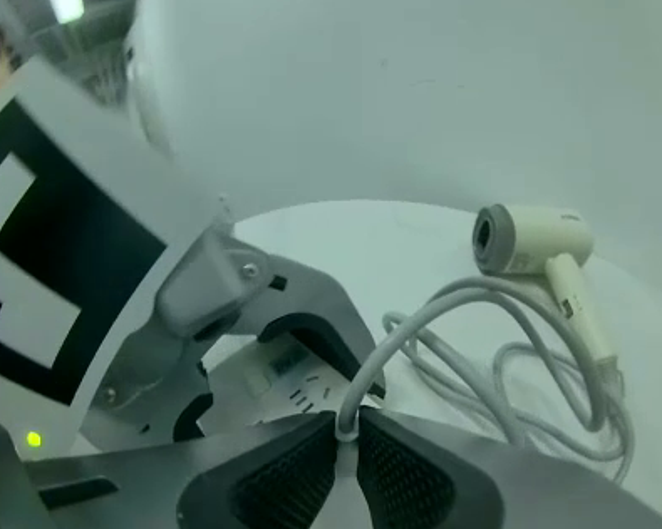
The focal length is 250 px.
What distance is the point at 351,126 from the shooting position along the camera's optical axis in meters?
0.493

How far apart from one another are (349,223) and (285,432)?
317 mm

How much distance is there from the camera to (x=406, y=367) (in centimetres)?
18.1

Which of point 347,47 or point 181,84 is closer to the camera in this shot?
point 347,47

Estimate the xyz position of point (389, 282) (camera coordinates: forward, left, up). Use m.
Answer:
(0.262, -0.062, -0.019)

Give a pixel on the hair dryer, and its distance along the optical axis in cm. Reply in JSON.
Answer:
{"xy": [533, 238], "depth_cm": 20.0}

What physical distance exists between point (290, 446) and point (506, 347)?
189mm

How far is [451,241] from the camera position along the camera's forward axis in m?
0.300

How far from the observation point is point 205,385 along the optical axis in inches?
3.76

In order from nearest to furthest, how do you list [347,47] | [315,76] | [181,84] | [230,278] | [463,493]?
[463,493]
[230,278]
[347,47]
[315,76]
[181,84]

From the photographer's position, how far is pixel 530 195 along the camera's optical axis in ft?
0.966

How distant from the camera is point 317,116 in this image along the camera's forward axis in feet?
1.809

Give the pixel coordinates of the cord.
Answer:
[401,335]

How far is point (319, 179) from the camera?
0.665 metres

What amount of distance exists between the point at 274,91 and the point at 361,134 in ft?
1.086

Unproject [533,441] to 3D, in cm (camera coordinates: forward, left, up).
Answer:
(12.5, -14.5, -12.8)

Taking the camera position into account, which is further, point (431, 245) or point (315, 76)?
point (315, 76)

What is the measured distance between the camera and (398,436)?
0.077 m

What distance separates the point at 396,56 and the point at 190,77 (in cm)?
115.3
